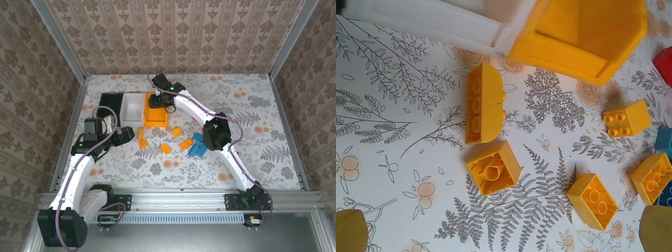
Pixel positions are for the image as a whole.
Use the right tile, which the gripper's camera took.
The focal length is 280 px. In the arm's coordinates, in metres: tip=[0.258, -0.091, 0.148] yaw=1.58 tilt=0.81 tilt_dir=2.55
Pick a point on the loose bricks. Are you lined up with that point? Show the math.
Loose bricks: at (494, 166)
Going straight down, the gripper lands at: (412, 195)
Offset right in the picture ≈ 0.058 m
Offset up in the picture ≈ 0.020 m
Picture right, in the arm's axes = (cos(yaw), sin(yaw)) = (cos(1.58), sin(1.58)) = (-0.009, 1.000)
Picture up, in the arm's axes = (-sin(yaw), cos(yaw)) = (-1.000, -0.009)
Move = offset right × picture right + offset up × picture up = 0.058 × (-0.009, 1.000) + 0.020 × (-1.000, -0.009) = (-0.021, 0.058) m
Goal = tip + move = (0.258, -0.091) + (-0.021, 0.058) = (0.237, -0.033) m
Distance to move = √((-0.021)² + 0.058²) = 0.062 m
Lined up (within 0.02 m)? 0.062 ≥ 0.02, so no
